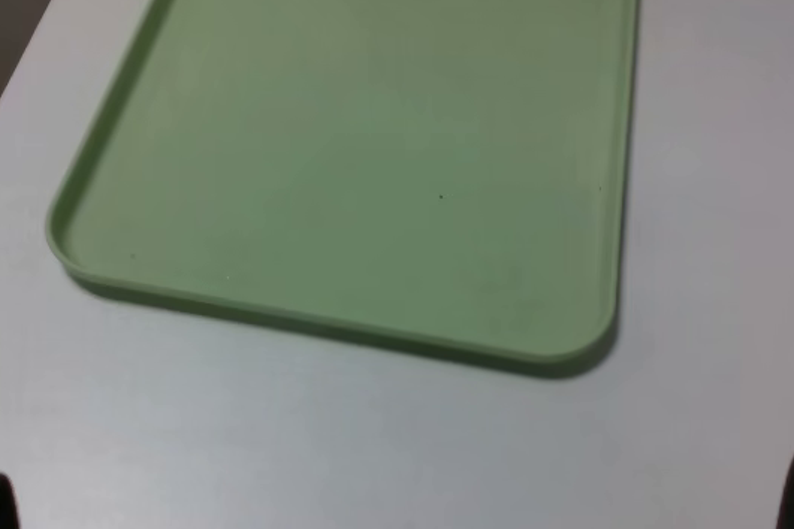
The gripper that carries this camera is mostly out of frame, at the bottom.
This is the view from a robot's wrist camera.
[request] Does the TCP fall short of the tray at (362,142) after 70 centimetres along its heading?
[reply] No.
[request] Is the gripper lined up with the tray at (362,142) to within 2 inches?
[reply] Yes.
